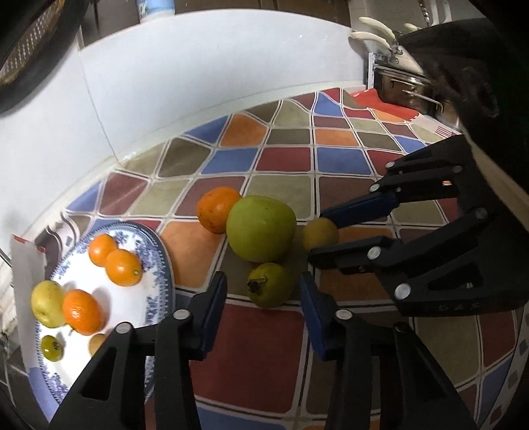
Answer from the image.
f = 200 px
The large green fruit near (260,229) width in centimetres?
4.7 cm
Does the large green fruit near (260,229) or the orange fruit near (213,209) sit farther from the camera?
The orange fruit
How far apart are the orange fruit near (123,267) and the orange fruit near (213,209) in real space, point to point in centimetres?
9.1 cm
